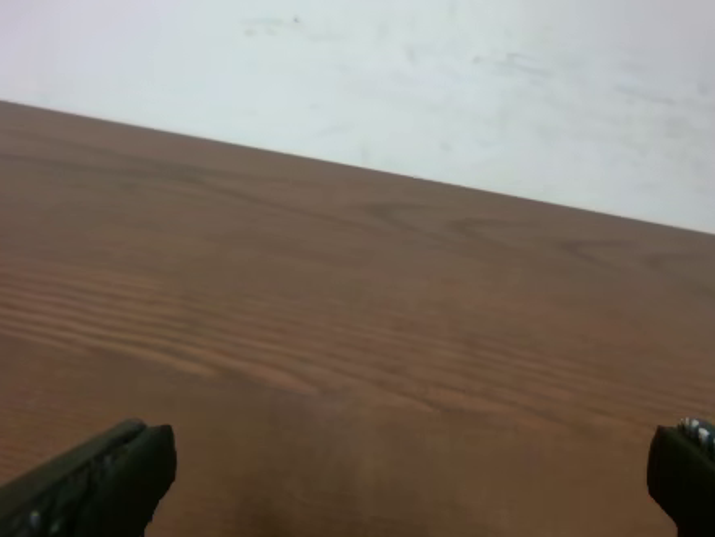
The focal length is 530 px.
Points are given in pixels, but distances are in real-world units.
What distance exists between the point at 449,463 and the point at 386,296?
0.154 metres

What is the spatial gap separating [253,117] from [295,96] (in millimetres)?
57

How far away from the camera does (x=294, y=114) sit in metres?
0.597

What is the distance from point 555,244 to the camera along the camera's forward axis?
0.519 m

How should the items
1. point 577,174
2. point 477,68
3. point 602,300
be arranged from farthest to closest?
point 577,174 → point 477,68 → point 602,300

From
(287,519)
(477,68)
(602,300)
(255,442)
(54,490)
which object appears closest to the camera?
(54,490)

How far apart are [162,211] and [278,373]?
221mm

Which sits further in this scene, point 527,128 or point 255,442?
point 527,128

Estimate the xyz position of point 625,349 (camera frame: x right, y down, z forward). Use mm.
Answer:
(209, 63, 390)

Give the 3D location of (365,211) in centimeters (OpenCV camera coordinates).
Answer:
(0.9, -5.7, 52.7)

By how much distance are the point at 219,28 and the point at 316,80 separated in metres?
0.111

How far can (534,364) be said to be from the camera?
1.199ft

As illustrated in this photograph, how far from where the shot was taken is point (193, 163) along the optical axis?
571 mm

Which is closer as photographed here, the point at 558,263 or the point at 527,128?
the point at 558,263

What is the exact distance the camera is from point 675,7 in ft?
1.557

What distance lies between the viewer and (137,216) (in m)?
0.471

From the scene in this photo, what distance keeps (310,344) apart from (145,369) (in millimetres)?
100

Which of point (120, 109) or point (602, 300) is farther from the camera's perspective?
point (120, 109)

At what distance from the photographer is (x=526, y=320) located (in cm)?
40.7

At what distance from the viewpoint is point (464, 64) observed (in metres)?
0.537

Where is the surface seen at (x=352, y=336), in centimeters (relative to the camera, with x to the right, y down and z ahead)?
(-0.2, 4.7, 37.2)

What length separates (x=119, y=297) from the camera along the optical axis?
0.379m
